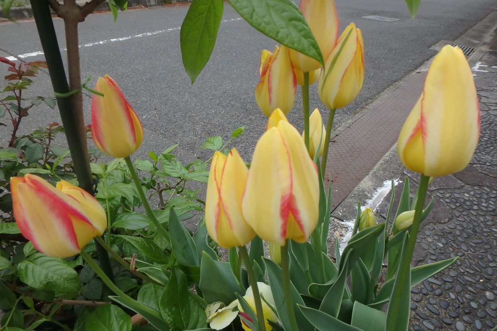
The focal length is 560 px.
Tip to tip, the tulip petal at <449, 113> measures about 6.6 cm.
